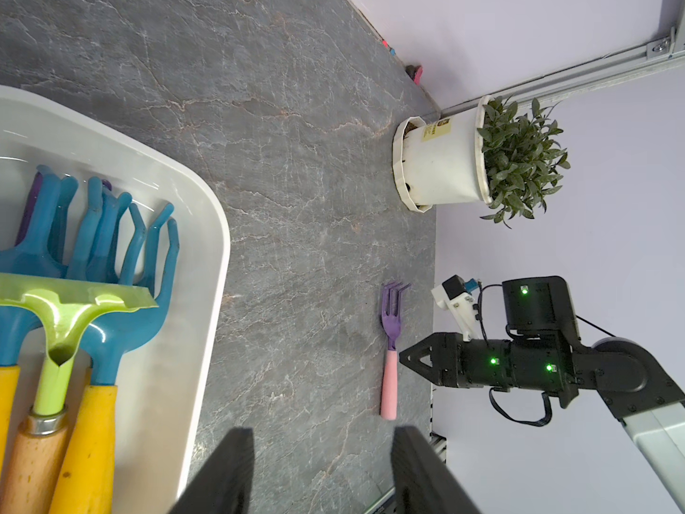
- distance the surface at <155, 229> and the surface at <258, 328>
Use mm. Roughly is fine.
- Around 144mm.
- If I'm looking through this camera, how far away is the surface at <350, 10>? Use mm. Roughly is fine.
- About 476mm from the camera.
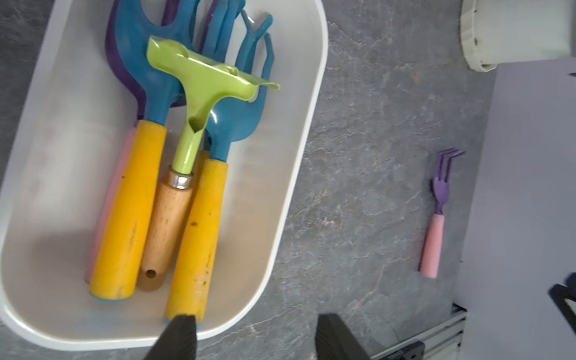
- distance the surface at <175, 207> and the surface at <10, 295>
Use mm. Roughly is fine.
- Around 90mm.
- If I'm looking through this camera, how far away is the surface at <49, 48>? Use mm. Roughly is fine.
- About 109mm from the camera.
